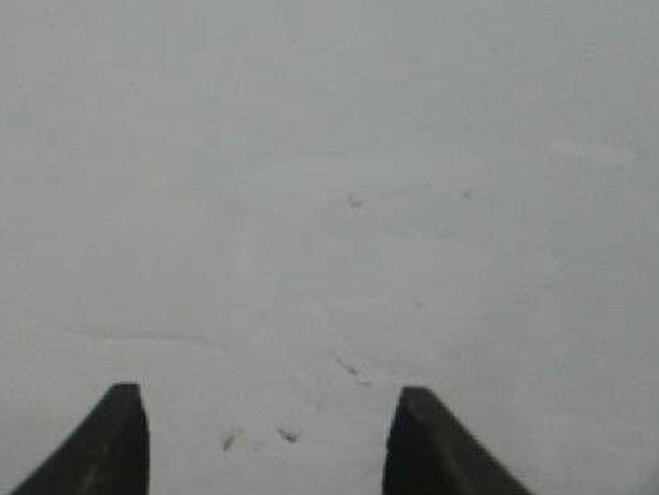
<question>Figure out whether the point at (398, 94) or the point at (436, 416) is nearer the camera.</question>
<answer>point at (436, 416)</answer>
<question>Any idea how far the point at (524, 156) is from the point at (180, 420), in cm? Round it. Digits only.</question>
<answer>12</answer>
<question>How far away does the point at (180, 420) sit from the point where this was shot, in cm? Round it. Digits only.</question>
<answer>24</answer>
